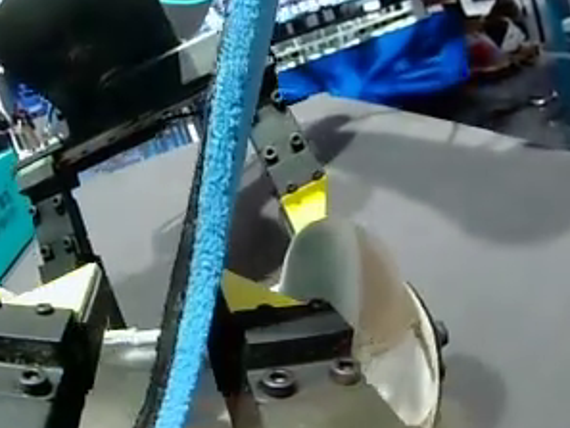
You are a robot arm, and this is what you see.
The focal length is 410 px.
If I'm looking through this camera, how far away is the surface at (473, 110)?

The surface at (473, 110) sits about 2575 mm away.

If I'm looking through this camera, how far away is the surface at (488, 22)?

The surface at (488, 22) sits about 3195 mm away.

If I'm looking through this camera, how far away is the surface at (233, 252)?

The surface at (233, 252) sits about 378 mm away.

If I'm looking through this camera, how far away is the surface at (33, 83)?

The surface at (33, 83) sits about 132 mm away.

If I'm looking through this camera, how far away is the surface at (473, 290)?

The surface at (473, 290) sits about 235 mm away.

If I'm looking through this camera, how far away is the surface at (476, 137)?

The surface at (476, 137) sits about 424 mm away.

